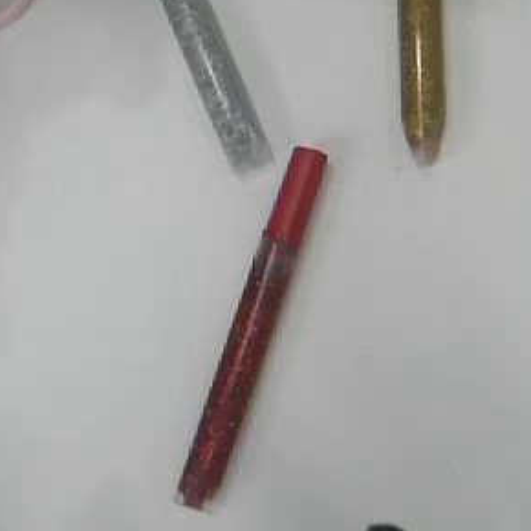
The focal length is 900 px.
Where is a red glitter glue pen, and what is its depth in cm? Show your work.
Position in the image: (271, 273)
Endpoints: (192, 506), (312, 150)
Span in the image = √((312 − 192)² + (506 − 150)²) = 376 px
Actual span ≈ 12.8 cm
Distance from the camera = focal length × actual span / span in the image = 900 × 12.8 / 376 = 30.6 cm
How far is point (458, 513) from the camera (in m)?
0.299
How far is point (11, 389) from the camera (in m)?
0.348
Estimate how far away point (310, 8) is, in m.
0.313
